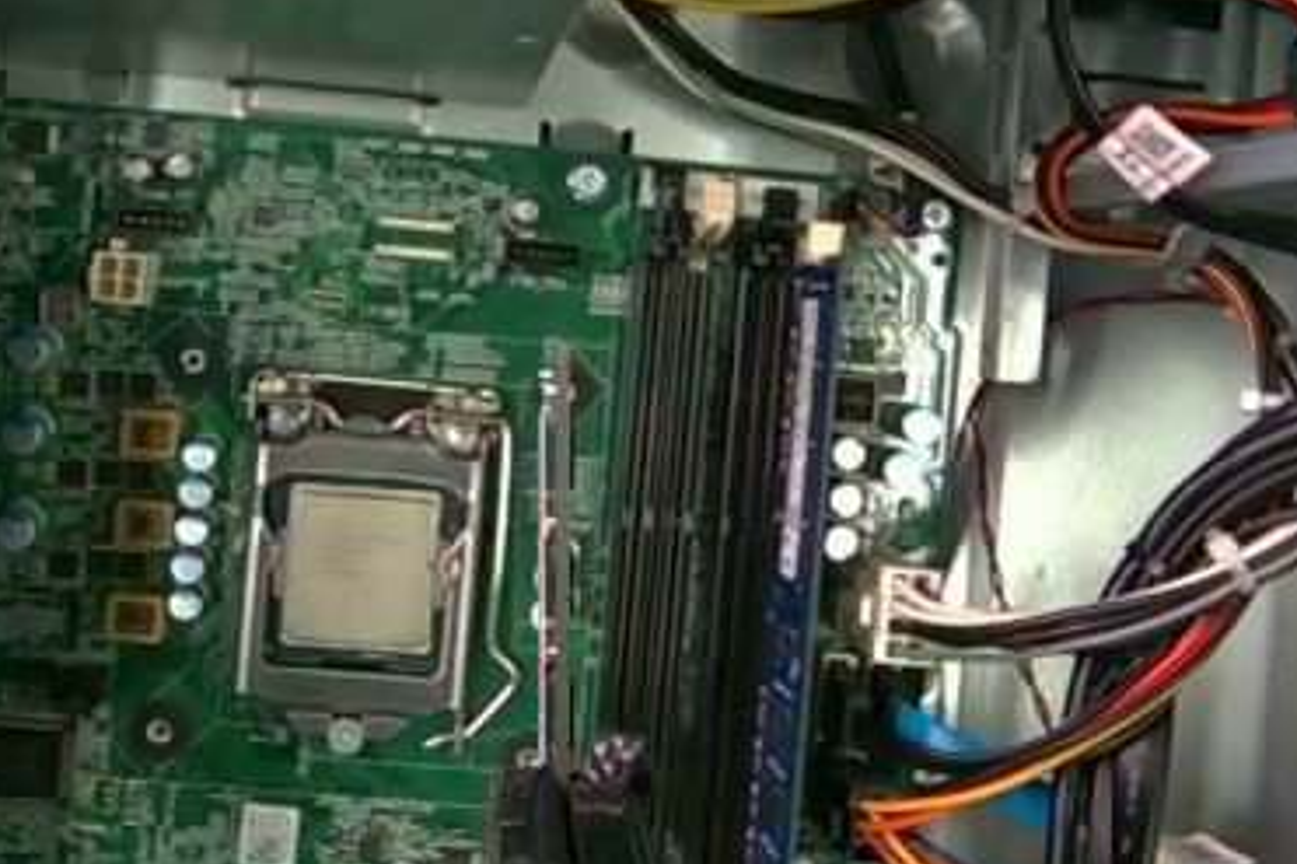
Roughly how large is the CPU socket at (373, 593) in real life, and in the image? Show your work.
True size ≈ 7.2 cm
Edges: (368, 739), (382, 383)
Size in pixels = √((382 - 368)² + (739 - 383)²) = 356 px
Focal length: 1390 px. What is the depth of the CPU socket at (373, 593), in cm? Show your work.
Distance = focal length · true size / size in pixels = 1390 · 7.2 / 356 = 28.1 cm
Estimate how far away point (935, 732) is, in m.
0.26
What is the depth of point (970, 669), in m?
0.30
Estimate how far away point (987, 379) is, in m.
0.29
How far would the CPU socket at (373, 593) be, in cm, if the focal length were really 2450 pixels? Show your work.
Distance = focal length · true size / size in pixels = 2450 · 7.2 / 356 = 49.6 cm
